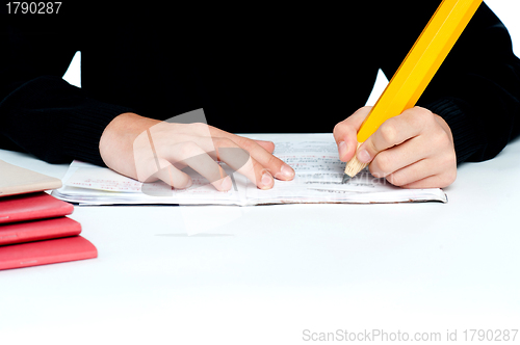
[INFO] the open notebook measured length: 320 mm
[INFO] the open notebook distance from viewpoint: 548 mm
